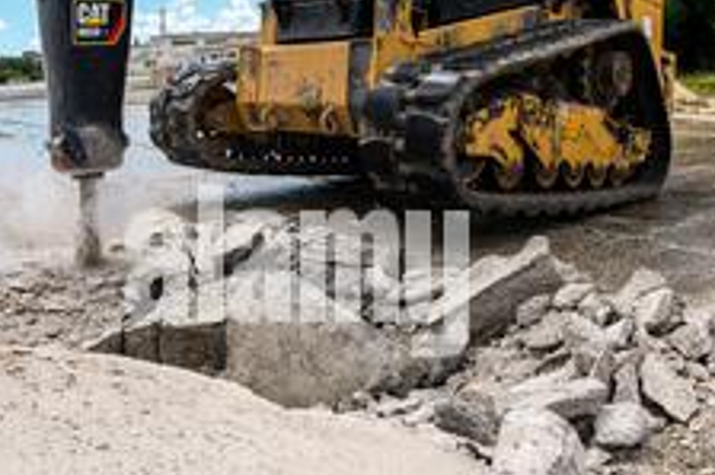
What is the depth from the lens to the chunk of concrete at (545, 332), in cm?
466.4
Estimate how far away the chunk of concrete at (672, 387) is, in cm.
421.9
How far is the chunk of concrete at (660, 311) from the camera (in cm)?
477.0
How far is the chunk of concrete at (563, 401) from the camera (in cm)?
397.9
